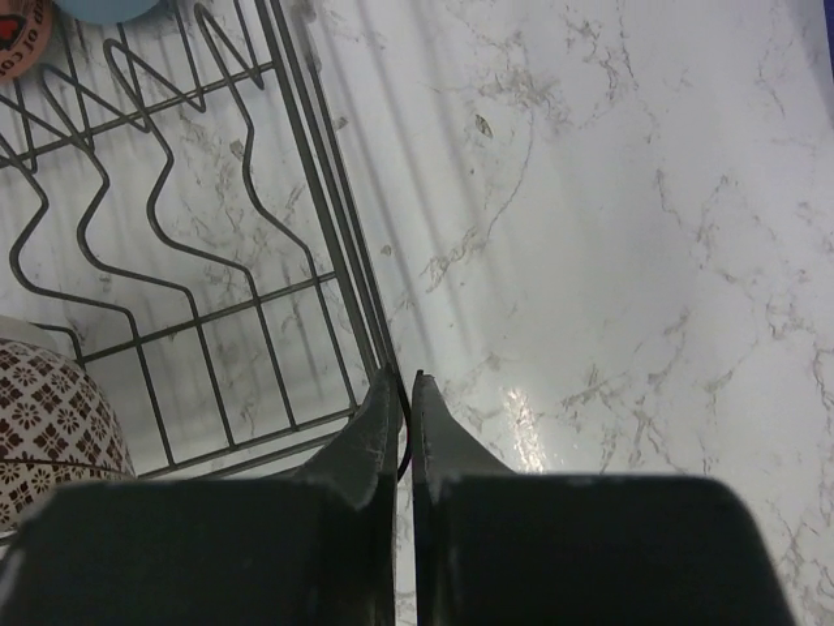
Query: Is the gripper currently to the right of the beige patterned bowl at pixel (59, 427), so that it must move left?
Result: Yep
